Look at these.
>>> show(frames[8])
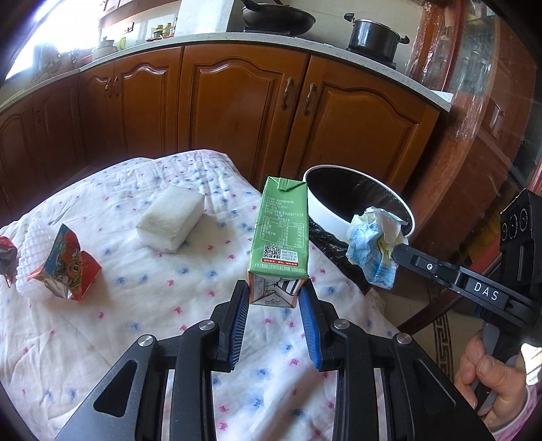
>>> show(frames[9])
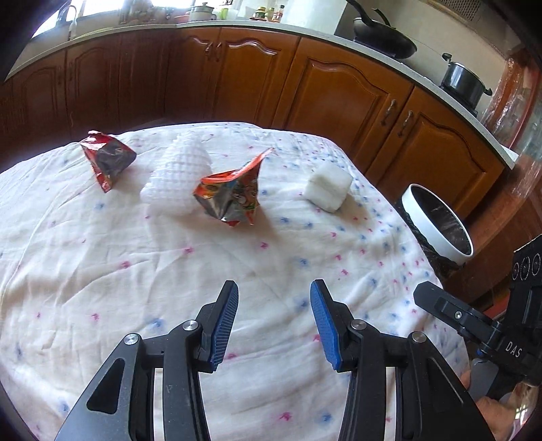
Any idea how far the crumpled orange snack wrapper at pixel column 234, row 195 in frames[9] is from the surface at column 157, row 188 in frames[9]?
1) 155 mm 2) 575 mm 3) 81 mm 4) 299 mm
3
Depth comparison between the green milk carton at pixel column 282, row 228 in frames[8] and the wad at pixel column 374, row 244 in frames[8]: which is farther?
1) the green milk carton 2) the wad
2
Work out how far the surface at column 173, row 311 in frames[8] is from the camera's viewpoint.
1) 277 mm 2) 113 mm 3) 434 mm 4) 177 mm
4
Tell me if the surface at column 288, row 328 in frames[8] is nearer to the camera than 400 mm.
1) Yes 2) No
1
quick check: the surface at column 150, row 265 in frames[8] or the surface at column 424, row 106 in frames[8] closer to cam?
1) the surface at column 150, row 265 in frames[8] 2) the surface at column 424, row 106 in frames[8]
1
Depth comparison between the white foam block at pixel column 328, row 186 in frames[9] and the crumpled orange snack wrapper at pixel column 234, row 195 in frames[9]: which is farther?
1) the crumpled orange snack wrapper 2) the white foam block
2
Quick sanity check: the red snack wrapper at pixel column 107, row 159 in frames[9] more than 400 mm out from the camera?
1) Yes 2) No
2
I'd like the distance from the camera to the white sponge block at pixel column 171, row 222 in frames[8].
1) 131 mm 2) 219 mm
2
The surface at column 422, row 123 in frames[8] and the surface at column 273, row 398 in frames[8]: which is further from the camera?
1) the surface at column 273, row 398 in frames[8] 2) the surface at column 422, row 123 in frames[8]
2
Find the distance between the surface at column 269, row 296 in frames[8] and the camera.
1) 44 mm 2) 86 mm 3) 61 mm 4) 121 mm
4
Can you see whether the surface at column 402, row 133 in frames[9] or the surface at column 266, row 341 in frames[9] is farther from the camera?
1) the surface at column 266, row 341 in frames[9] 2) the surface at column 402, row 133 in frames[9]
2
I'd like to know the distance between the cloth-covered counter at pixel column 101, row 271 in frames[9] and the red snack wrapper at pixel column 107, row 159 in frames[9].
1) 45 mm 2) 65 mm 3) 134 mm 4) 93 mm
3
